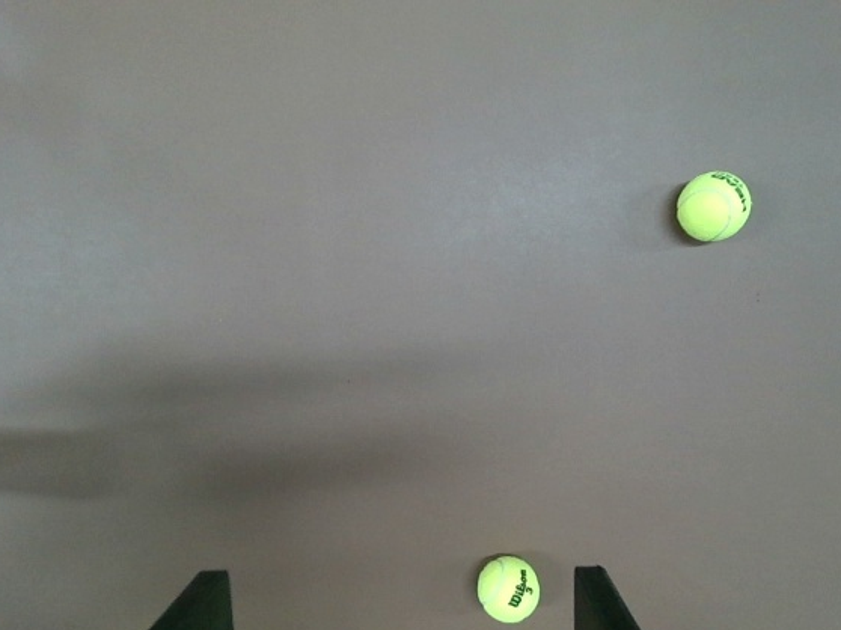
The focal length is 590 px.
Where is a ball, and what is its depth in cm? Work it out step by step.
Position in the image: (715, 202)
Edges: (689, 182), (737, 230)
Span in the image = sqrt((737 - 689)^2 + (230 - 182)^2) = 68 px
Real span ≈ 6.5 cm
Depth = focal length * real span / span in the image = 590 * 6.5 / 68 = 56.4 cm
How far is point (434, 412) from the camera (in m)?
0.644
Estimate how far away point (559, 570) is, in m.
0.672
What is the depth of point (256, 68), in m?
0.588
